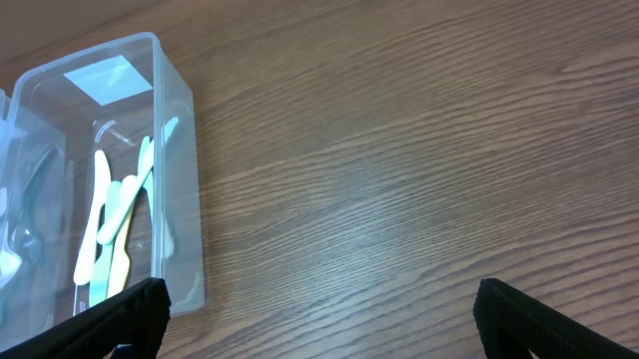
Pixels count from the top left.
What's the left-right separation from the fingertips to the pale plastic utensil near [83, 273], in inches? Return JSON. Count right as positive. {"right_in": -10.7}
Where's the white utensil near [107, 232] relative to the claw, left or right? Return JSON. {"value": "left"}
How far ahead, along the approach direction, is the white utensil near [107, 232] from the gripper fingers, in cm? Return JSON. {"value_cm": 24.8}
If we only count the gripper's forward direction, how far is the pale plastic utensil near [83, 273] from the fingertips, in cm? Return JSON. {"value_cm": 21.9}
